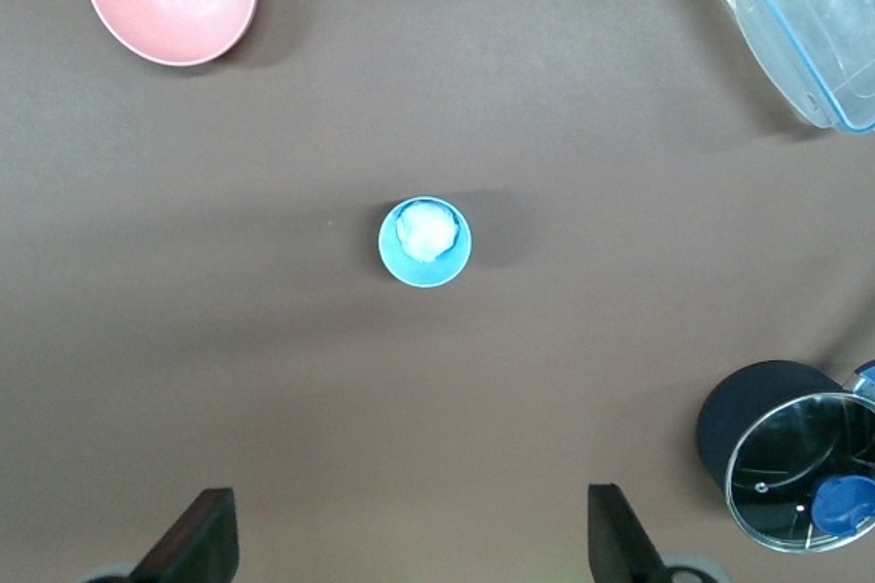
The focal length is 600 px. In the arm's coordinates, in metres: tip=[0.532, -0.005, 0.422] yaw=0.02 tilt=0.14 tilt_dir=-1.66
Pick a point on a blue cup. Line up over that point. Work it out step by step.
Blue cup: pixel (421, 274)
Going straight down, the gripper lands at: (444, 228)
Error right in the picture ≈ -0.022 m
Error up in the picture ≈ -0.041 m
Picture right, in the arm's axes = (cos(yaw), sin(yaw)) = (cos(0.02), sin(0.02)) = (1.000, 0.020)
Picture up, in the arm's axes = (-sin(yaw), cos(yaw)) = (-0.020, 1.000)
Move = error right · picture right + error up · picture up = -0.022 · (1.000, 0.020) + (-0.041) · (-0.020, 1.000) = (-0.021, -0.041) m
Target = tip + move = (0.532, -0.005) + (-0.021, -0.041) = (0.511, -0.046) m
Distance to move = √((-0.021)² + (-0.041)²) = 0.046 m
Lined up before moving (within 0.02 m)? 0.046 ≥ 0.02, so no
